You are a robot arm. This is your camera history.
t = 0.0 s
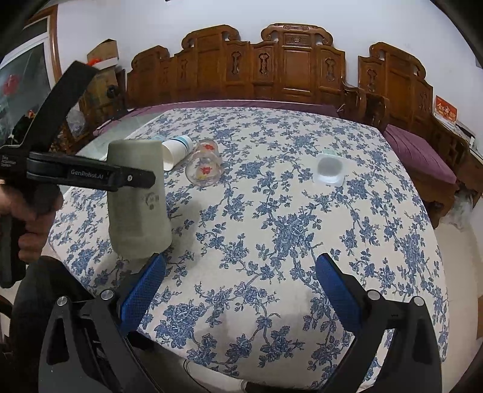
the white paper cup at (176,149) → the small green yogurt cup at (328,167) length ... 32.1 cm
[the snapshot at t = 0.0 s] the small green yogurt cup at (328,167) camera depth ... 31.6 cm
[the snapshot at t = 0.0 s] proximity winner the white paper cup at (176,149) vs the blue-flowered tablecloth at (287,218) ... The blue-flowered tablecloth
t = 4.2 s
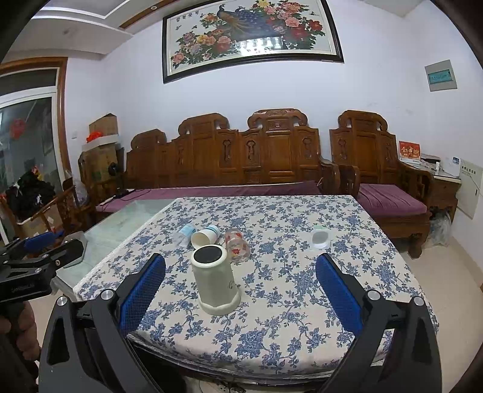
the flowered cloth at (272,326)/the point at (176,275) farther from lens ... The point at (176,275)
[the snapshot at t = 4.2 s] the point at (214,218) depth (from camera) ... 77.5 cm
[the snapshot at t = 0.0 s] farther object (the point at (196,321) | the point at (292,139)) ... The point at (292,139)
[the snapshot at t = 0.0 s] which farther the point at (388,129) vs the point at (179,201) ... The point at (388,129)
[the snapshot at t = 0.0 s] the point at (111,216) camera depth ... 18.2 cm
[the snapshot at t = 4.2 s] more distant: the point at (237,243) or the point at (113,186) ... The point at (113,186)
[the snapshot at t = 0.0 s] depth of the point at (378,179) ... 34.1 cm
